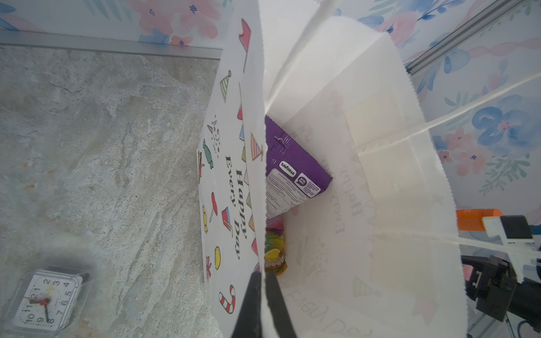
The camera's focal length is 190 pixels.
1. The colourful packet near x=275, y=248 and the purple packet near x=295, y=172: which is further from the camera?
the colourful packet
2. How far back from the lens is the point at x=76, y=152? Report lengths in centimeters.
27.5 cm
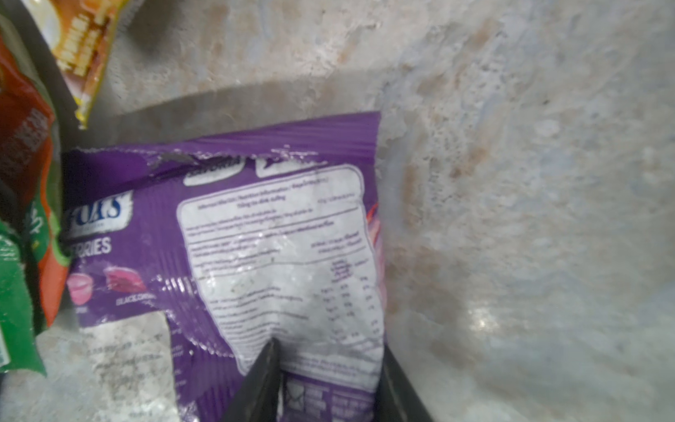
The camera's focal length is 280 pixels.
3. The point at x=290, y=373 and the point at x=228, y=67: which is further from the camera?
the point at x=228, y=67
4. How far back from the lens is the point at x=180, y=27? Report lengths in centimeters.
9.8 cm
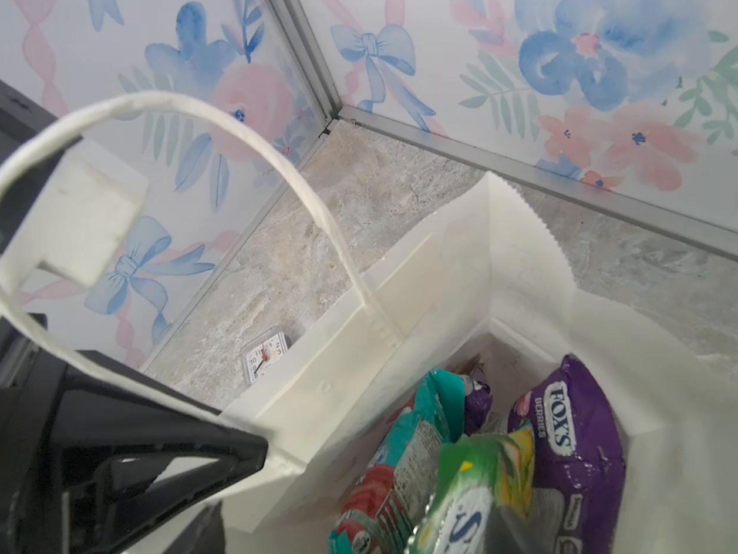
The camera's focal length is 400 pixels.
5. The point at x=86, y=34 and the point at x=292, y=419: which is further from the camera?
the point at x=86, y=34
6. How far back from the lens is the green packet near x=458, y=547? Report lengths in centimeters.
15.5 cm
